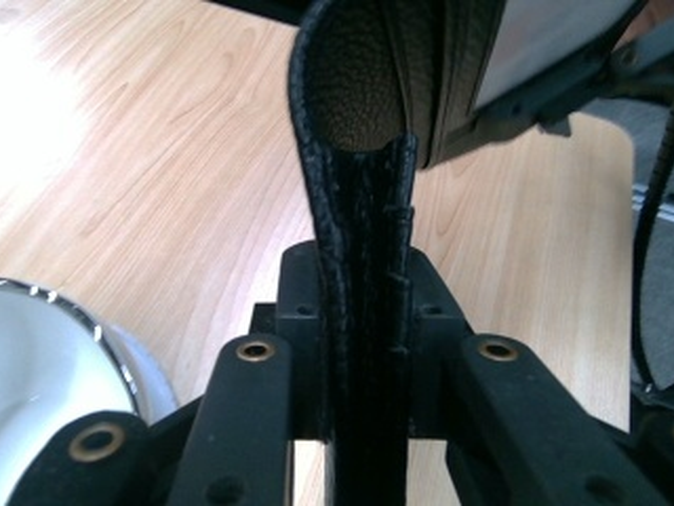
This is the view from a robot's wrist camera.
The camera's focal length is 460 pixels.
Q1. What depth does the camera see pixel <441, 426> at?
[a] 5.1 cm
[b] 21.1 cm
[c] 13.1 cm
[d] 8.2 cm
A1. d

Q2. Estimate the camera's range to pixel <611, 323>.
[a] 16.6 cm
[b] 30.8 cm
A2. b

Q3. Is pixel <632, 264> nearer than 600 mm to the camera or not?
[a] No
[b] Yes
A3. b

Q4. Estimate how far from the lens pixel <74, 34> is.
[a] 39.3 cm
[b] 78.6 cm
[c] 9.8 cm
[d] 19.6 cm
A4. a

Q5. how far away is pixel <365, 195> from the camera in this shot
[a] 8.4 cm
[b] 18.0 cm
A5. a

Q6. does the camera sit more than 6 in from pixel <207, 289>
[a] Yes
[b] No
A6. a

